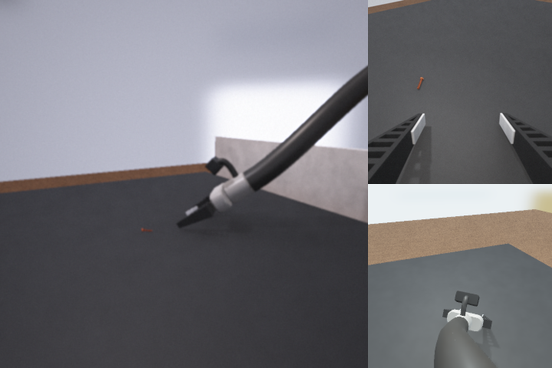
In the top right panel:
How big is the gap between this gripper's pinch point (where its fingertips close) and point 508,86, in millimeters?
85

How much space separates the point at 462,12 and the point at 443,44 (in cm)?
22.6

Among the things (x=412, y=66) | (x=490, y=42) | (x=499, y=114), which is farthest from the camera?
(x=490, y=42)

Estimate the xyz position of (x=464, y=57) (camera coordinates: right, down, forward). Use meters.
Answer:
(0.008, -0.065, 0.224)

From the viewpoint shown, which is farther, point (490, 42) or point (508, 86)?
point (490, 42)

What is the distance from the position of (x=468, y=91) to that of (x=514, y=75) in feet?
0.255

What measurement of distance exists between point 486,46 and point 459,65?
0.084 meters

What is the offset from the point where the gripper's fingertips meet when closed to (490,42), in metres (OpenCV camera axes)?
(0.062, -0.135, 0.127)

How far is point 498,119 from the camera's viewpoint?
13.6 centimetres

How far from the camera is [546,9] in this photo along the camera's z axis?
0.384 m

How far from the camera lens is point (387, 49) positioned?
259mm

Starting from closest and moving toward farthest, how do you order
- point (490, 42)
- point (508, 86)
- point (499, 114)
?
point (499, 114) → point (508, 86) → point (490, 42)

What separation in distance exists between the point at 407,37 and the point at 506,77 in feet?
0.850

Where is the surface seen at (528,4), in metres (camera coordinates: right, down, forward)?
(0.252, -0.323, 0.436)

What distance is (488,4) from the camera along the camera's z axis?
1.506 feet

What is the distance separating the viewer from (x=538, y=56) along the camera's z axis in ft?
0.704

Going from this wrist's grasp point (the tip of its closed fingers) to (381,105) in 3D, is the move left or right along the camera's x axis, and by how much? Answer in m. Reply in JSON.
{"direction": "left", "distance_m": 0.108}

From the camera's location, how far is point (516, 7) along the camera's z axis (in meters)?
0.416

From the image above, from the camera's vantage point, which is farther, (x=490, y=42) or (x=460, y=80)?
(x=490, y=42)

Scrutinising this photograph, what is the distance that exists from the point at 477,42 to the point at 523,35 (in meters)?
0.107

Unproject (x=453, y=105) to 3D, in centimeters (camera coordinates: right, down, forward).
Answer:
(-0.8, 1.7, 15.2)

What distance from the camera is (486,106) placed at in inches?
5.83

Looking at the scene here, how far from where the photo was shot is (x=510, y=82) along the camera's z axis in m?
0.174

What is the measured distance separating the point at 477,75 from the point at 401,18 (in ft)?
1.234

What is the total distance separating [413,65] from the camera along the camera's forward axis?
0.214 metres

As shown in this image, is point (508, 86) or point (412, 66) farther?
point (412, 66)
